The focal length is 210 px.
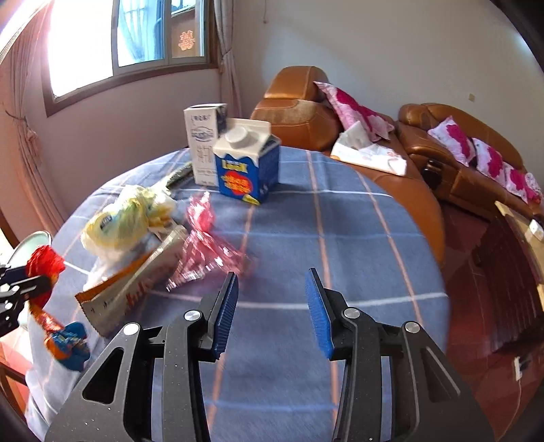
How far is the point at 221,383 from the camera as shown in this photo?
12.5 cm

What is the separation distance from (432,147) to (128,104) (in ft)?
7.464

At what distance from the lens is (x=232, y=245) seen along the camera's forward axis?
0.239 m

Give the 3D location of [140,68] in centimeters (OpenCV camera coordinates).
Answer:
(-100.5, -120.8, 107.4)

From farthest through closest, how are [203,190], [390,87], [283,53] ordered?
[283,53], [390,87], [203,190]

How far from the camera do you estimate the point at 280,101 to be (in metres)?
1.057

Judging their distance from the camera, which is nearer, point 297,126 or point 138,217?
point 138,217

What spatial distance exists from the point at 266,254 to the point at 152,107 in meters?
1.718

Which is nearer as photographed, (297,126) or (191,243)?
(191,243)

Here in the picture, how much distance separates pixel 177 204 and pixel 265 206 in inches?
5.26

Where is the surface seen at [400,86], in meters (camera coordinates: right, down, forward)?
(1.452, -1.514, 1.611)

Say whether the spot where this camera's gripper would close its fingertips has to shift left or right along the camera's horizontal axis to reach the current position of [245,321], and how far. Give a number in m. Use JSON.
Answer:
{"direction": "left", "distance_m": 0.021}

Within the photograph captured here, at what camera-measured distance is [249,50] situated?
1859mm

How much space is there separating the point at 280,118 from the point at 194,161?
829 millimetres

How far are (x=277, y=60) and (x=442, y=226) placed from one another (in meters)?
2.342

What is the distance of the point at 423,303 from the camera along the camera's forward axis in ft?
0.525

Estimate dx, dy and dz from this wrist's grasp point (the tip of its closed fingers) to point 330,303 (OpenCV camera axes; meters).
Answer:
(0.026, -0.001, -0.044)

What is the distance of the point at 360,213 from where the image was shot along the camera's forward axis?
274 millimetres

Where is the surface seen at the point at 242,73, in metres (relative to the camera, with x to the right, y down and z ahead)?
(-0.326, -1.808, 2.069)

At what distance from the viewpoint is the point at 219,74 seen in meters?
1.912

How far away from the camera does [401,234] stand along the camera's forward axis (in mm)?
238

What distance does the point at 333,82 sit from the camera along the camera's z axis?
188.1 centimetres

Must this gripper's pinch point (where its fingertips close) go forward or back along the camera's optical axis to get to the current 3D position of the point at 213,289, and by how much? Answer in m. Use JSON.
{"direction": "forward", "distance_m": 0.065}

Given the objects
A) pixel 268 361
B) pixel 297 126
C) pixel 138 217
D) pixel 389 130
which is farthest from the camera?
pixel 389 130

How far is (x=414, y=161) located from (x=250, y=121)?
1.558 meters

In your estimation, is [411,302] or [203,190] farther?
[203,190]

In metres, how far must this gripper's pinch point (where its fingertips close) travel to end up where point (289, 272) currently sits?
0.084
